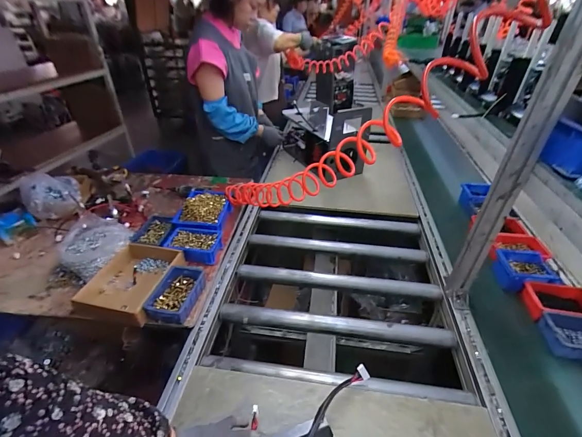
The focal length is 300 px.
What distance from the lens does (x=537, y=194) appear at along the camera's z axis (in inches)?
22.39

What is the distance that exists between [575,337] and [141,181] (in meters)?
1.489

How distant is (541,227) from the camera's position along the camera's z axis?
1037mm

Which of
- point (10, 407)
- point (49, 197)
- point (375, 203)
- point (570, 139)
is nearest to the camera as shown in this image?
point (10, 407)

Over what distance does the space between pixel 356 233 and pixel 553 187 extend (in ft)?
2.094

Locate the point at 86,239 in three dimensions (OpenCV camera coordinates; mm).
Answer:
(-595, 62, 887)

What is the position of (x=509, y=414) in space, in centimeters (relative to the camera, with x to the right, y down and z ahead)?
(42.9, 38.5, 59.8)

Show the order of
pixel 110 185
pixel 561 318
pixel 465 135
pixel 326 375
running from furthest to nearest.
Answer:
pixel 465 135 → pixel 110 185 → pixel 561 318 → pixel 326 375

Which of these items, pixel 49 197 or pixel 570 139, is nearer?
pixel 570 139

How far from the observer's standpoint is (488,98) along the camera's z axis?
34.43 inches

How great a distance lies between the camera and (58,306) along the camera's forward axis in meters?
0.762

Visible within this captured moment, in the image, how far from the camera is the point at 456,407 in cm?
60.4

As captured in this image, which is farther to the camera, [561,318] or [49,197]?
[49,197]

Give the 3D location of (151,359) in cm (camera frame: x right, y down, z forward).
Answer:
(-52.4, 52.8, 114.2)

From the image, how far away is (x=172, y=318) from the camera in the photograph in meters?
0.707

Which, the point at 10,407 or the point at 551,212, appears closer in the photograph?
the point at 10,407

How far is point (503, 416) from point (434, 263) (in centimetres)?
45.4

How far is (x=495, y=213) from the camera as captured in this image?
661mm

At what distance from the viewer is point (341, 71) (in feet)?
6.123

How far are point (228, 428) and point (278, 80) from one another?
1804mm

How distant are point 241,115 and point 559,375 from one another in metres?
1.346

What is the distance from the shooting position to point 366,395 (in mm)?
617

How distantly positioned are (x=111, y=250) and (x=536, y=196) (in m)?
1.008
